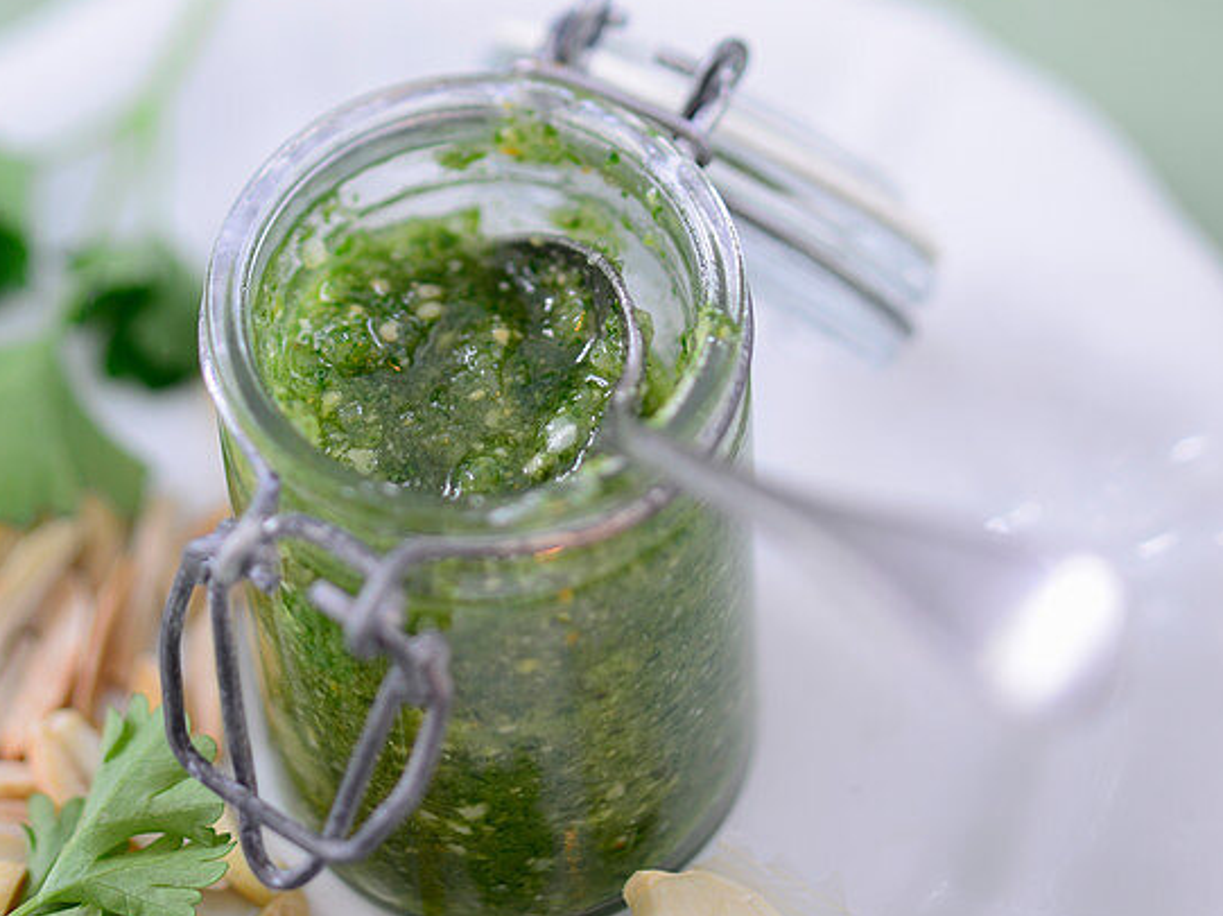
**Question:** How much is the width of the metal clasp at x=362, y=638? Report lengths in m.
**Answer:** Edge to edge, the metal clasp at x=362, y=638 spans 0.028 m.

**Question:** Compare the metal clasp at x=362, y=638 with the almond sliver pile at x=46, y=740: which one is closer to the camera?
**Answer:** In the depth comparison of the metal clasp at x=362, y=638 and the almond sliver pile at x=46, y=740, the closer one is the metal clasp.

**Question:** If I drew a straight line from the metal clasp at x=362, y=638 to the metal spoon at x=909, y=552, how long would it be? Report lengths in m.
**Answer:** The distance separating the metal clasp at x=362, y=638 and the metal spoon at x=909, y=552 is roughly 0.052 m.

